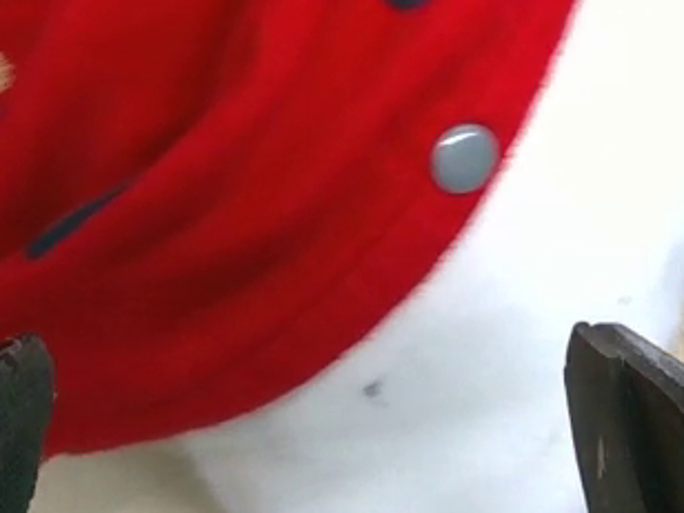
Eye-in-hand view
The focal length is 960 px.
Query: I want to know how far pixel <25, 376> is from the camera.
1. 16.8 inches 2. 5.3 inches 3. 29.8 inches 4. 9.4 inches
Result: 2.
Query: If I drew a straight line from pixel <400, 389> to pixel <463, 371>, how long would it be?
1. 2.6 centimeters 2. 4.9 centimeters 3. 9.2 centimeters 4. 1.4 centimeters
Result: 4.
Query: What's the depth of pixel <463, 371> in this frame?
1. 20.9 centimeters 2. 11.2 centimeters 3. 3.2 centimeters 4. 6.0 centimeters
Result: 1.
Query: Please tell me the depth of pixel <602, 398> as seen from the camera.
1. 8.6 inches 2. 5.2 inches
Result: 2.
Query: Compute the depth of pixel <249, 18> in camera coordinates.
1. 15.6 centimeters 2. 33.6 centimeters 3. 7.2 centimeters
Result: 1.
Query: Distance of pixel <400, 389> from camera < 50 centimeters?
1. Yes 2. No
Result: 1.
